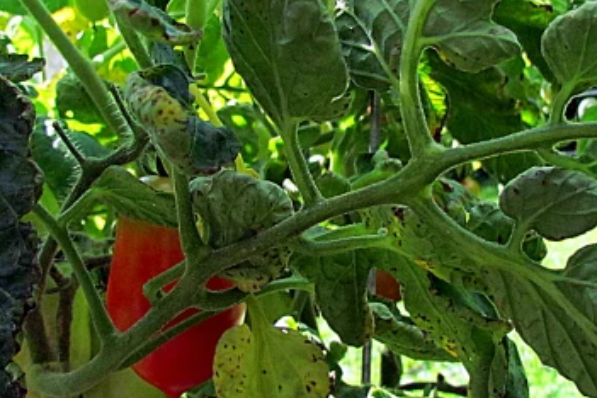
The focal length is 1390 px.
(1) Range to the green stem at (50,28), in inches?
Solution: 15.9in
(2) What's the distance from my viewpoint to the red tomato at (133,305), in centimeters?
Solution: 53.7cm
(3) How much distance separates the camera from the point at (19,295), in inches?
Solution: 14.0in
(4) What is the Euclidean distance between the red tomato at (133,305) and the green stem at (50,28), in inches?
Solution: 6.4in
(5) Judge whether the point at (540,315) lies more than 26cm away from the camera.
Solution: Yes
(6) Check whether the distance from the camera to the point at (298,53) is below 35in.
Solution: Yes
